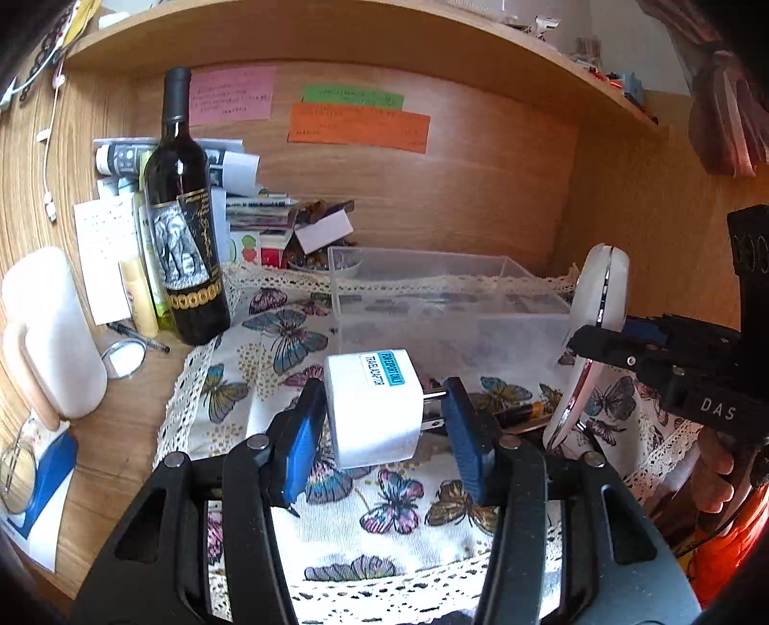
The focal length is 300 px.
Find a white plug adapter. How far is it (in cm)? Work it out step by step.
Pixel: (372, 406)
Edge pixels: (327, 413), (423, 402)
Size in pixels = sqrt((423 - 327)^2 + (413 - 402)^2) = 97 px
Physical size ≈ 3.3 cm
Depth = focal length * physical size / size in pixels = 300 * 3.3 / 97 = 10.2 cm
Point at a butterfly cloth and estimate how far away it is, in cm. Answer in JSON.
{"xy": [384, 504], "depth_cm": 16.4}
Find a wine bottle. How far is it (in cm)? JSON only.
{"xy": [185, 231], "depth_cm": 21.6}
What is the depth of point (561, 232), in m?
0.51
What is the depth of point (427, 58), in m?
0.28
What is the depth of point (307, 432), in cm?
8.6
